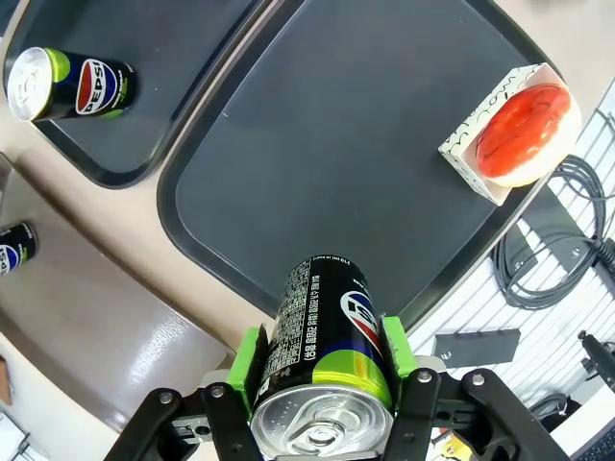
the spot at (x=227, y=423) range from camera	83 millimeters
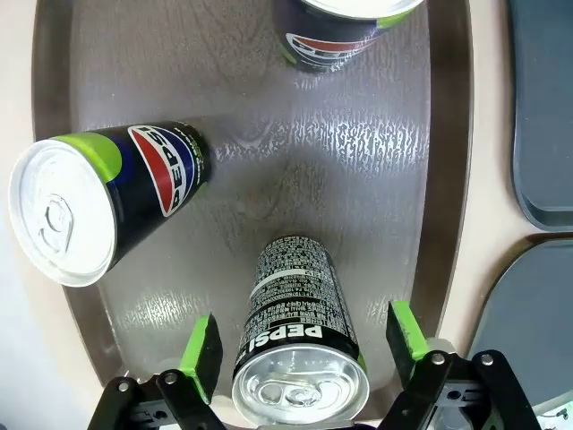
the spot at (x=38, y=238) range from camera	91 millimeters
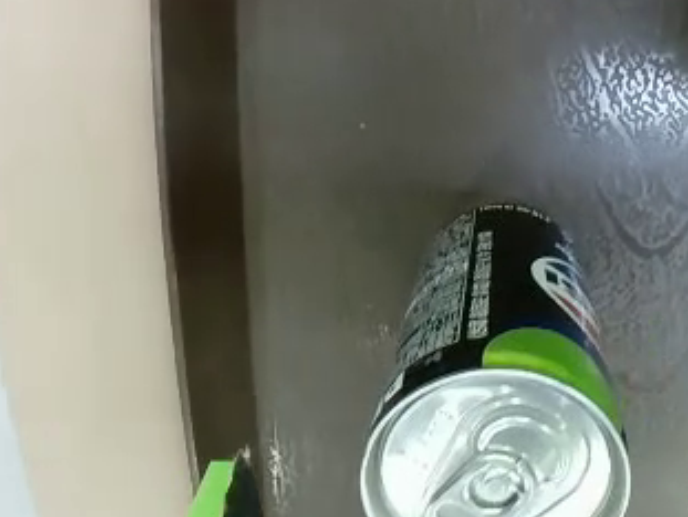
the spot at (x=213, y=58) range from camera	238 millimeters
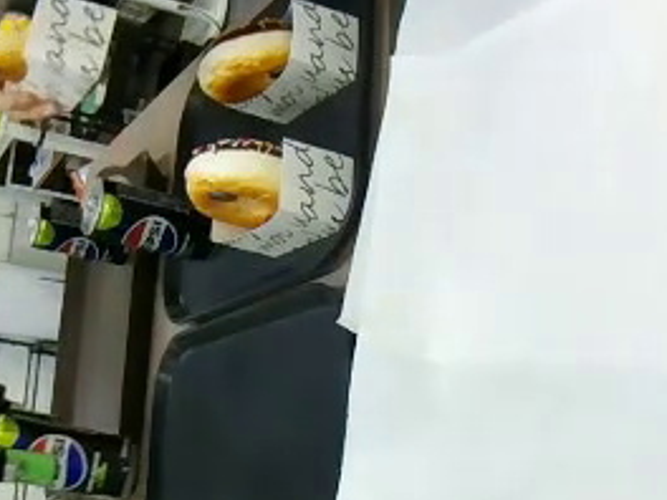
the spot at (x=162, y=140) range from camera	851 millimeters
